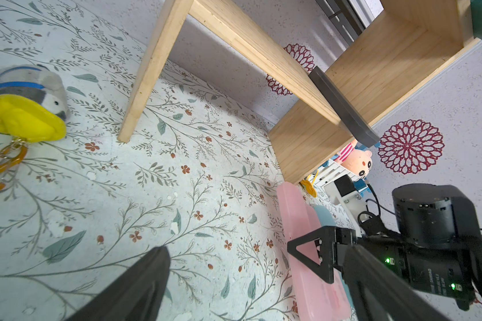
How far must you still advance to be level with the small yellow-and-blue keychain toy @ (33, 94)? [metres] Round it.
0.14 m along the approach axis.

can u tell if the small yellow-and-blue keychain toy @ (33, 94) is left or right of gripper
Left, that's it.

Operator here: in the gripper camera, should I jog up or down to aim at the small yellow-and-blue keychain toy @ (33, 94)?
Move up in the image.

